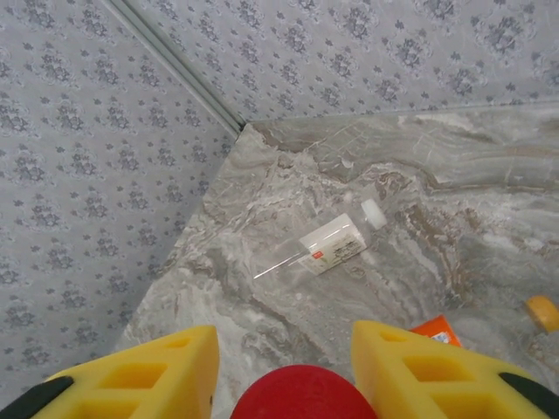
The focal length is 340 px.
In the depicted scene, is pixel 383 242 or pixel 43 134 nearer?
pixel 383 242

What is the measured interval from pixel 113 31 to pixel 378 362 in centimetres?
78.1

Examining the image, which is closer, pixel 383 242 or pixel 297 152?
pixel 383 242

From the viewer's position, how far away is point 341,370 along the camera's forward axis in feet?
1.33

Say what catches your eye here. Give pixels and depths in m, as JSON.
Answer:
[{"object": "orange cap", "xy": [541, 312], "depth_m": 0.288}, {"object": "white cap", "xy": [374, 214], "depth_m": 0.429}, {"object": "round red cap", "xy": [301, 394], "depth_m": 0.070}]

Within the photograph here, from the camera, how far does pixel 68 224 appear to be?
0.65 m

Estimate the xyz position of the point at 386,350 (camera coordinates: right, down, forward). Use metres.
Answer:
(0.022, 0.030, 0.072)

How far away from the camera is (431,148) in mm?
498

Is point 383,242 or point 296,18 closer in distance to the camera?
point 383,242

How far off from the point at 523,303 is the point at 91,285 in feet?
2.38

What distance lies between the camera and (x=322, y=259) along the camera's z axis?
1.530 ft

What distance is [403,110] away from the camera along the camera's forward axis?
1.937ft

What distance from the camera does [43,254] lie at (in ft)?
2.04

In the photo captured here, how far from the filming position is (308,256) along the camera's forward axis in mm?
465

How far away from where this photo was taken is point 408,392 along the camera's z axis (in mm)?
57

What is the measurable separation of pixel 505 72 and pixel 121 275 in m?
0.77

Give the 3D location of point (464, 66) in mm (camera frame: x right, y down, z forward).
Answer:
(251, -196, 462)

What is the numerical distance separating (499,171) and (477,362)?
0.44 metres
